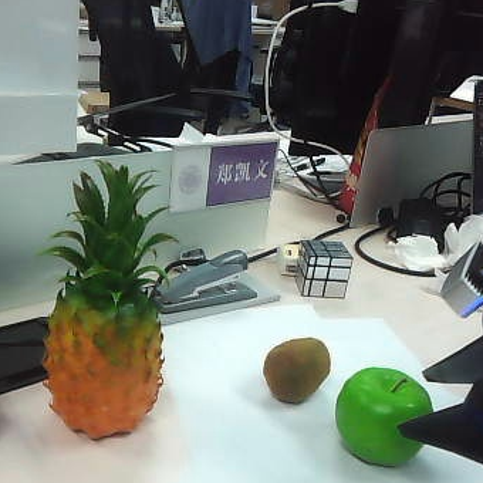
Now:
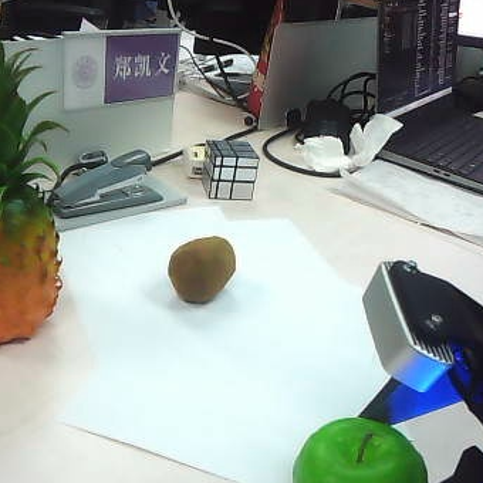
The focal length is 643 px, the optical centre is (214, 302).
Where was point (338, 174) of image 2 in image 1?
[432, 273]
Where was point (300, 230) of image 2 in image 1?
[394, 331]
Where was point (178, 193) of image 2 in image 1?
[271, 290]
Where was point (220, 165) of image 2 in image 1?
[314, 264]
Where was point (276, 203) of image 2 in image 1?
[369, 302]
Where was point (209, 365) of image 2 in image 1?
[303, 470]
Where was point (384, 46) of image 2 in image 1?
[479, 149]
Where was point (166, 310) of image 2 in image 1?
[260, 409]
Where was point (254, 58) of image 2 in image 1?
[347, 158]
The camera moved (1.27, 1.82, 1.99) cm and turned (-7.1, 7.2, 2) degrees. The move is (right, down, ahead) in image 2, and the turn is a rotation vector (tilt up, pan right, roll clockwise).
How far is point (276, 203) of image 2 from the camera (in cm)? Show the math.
Same point in image 1: (369, 302)
Lens distortion: small
With the camera's turn undone = (369, 302) rotated by (7.1, -7.2, -2) degrees = (285, 219)
Disparity in y = 219 - 203 = 16 px
Pixels from centre = 219 - 302 = -83 px
Depth = (focal length * move down - pixels from centre * move ahead) / disparity = (643 * 1.82 - (-83) * 1.99) / 16 = (1170.26 - (-165.17)) / 16 = 1335.43 / 16 = 83.5 cm
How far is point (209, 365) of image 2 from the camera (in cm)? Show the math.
Same point in image 1: (303, 470)
Lens distortion: small
With the camera's turn undone = (303, 470) rotated by (7.1, -7.2, -2) degrees = (225, 384)
Disparity in y = 384 - 365 = 19 px
Pixels from centre = 384 - 302 = 82 px
Depth = (focal length * move down - pixels from centre * move ahead) / disparity = (643 * 1.82 - 82 * 1.99) / 19 = (1170.26 - 163.18) / 19 = 1007.08 / 19 = 53.0 cm
